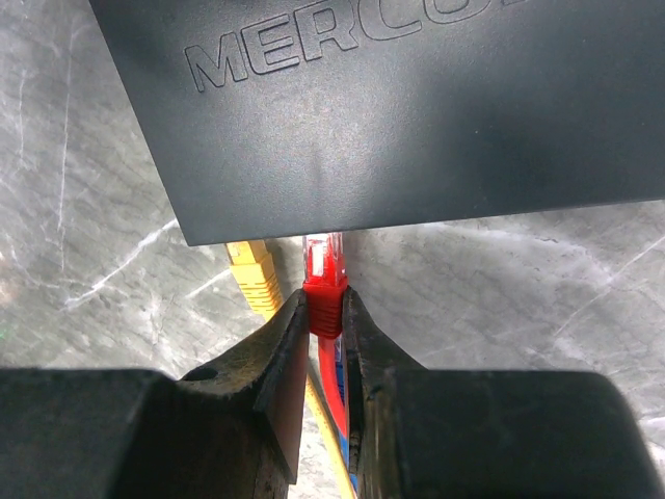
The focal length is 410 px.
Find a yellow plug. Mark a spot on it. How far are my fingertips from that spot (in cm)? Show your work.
Where the fingertips would meet: at (325, 298), depth ≈ 14.9 cm
Yellow plug: at (253, 267), depth ≈ 14.2 cm
Forward = object depth - fingertip depth = 14.2 - 14.9 = -0.7 cm
Right of the fingertips ≈ -2.5 cm
Down from the fingertips ≈ -1.1 cm
Total distance = √(forward² + right² + down²) = √((-0.7)² + (-2.5)² + (-1.1)²) = 2.8 cm
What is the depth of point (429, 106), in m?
0.094
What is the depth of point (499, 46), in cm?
8.6
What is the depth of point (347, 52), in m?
0.093
